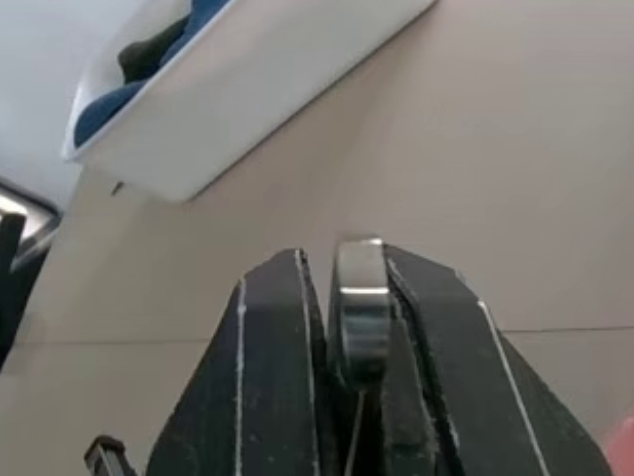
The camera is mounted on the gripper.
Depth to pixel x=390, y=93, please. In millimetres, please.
435
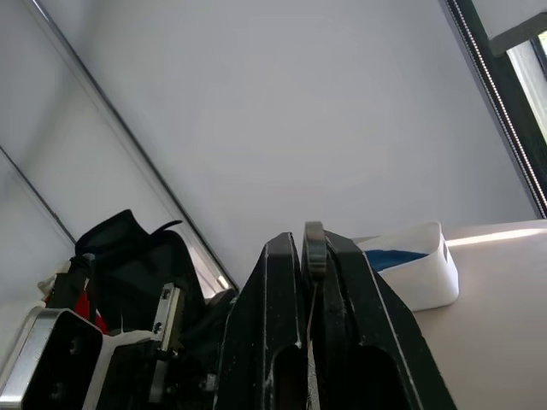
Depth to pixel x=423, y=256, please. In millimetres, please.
419
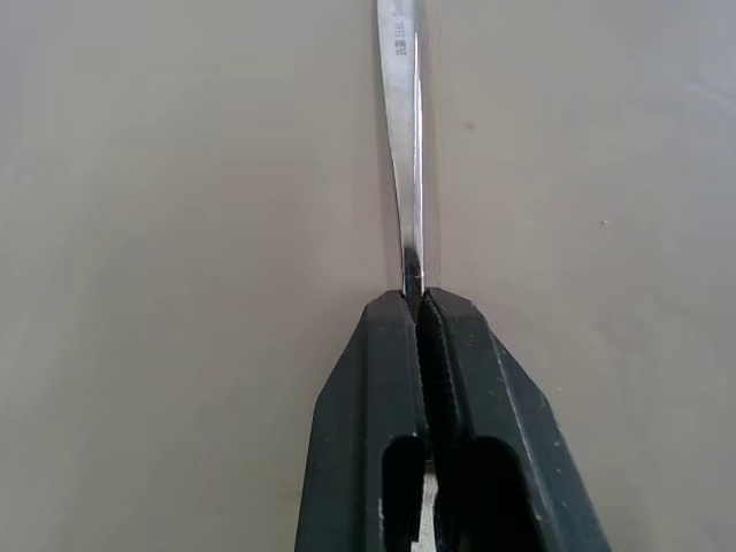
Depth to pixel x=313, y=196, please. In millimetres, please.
111
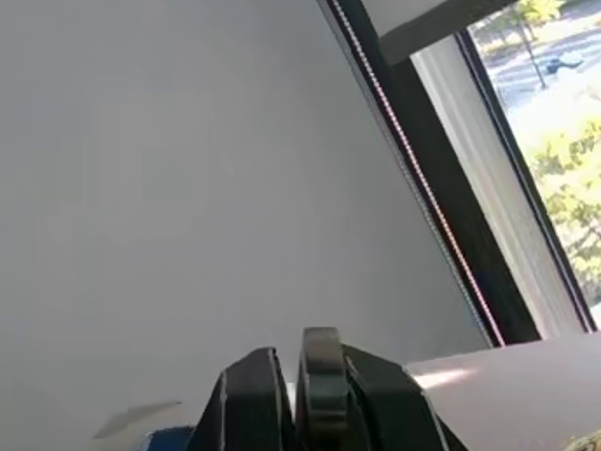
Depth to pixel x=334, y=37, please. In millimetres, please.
805
